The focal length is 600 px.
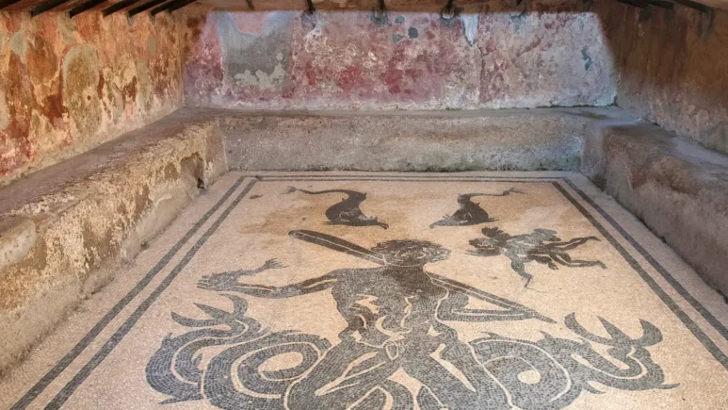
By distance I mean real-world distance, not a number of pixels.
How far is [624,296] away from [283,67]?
3294mm

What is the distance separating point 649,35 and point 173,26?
3.58 metres

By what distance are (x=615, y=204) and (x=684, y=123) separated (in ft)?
2.21

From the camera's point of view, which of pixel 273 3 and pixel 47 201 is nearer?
pixel 47 201

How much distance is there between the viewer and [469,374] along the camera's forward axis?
2127 millimetres

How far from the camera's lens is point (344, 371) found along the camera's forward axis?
85.0 inches

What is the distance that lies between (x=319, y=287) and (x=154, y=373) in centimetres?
86

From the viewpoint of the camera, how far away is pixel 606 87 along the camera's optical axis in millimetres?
4931

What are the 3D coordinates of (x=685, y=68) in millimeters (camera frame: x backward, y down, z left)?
(-3722, -873, -2054)

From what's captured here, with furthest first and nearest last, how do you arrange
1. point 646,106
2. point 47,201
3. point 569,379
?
point 646,106 > point 47,201 > point 569,379

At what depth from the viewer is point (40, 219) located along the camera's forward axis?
2461 mm

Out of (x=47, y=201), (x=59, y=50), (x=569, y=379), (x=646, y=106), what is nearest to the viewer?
(x=569, y=379)

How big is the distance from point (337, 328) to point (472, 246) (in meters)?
1.09

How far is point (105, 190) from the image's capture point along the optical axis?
2.94 meters

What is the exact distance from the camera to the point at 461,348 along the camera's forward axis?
2.29 meters

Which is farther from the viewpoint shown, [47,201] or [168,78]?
[168,78]

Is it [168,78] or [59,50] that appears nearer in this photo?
[59,50]

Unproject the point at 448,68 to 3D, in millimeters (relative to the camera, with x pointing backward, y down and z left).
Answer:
(-4886, -1129, -701)

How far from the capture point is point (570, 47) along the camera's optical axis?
4830 mm

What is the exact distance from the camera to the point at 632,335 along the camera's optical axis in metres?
2.36

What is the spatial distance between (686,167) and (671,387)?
5.00ft

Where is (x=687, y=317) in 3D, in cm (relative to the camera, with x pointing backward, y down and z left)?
(-249, 47, -136)

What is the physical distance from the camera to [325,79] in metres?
4.97
